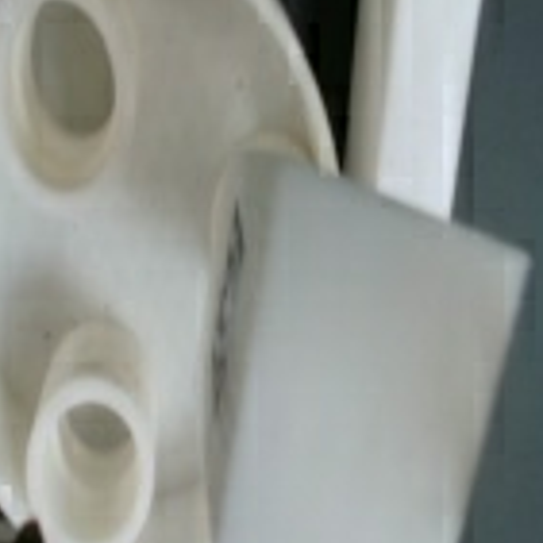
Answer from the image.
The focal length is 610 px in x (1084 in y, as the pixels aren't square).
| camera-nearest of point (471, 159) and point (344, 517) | point (344, 517) |
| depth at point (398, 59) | 6 in |
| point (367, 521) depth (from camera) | 3 in |
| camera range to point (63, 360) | 6 in |
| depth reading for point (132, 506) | 6 in |
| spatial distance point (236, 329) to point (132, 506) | 3 in |
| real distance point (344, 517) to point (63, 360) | 4 in |
